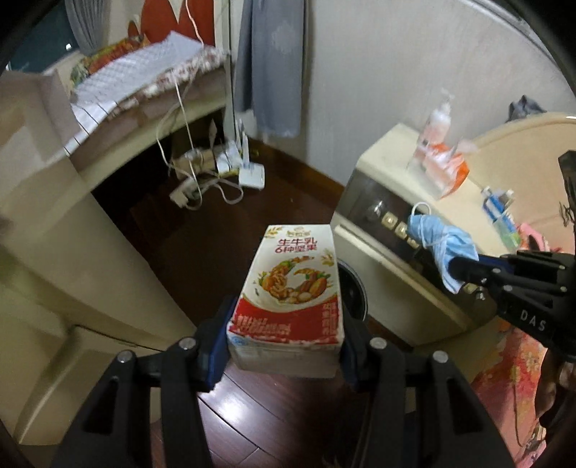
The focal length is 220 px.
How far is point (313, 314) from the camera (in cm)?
9.2
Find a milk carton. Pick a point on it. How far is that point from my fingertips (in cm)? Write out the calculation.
Where the fingertips would meet: at (280, 301), depth ≈ 13.1 cm
Milk carton: at (284, 327), depth ≈ 8.6 cm
Ahead = object depth - fingertip depth = 8.6 - 13.1 = -4.5 cm
Right of the fingertips ≈ 0.2 cm
Down from the fingertips ≈ -0.1 cm
Straight-line distance = √(ahead² + right² + down²) = √((-4.5)² + 0.2² + (-0.1)²) = 4.5 cm
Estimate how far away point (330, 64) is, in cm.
52.5
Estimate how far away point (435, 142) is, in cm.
39.5
